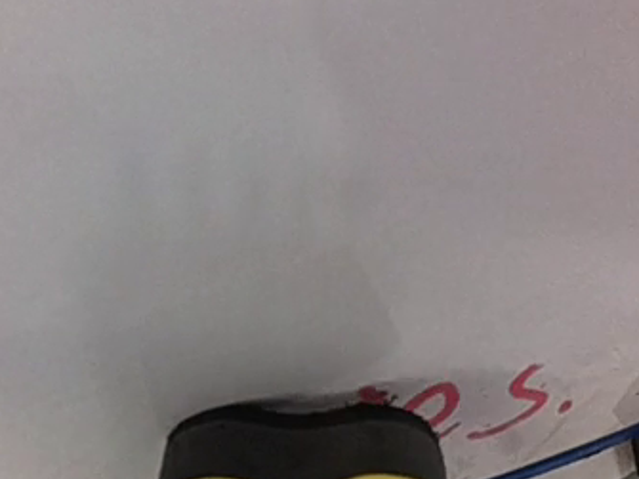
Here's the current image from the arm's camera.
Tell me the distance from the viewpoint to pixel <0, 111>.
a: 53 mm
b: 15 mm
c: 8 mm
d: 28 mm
a
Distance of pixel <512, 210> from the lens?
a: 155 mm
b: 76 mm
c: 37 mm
b
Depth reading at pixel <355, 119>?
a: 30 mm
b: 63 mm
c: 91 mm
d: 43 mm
b
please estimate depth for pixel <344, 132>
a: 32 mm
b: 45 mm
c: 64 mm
c
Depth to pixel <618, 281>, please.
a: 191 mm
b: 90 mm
b
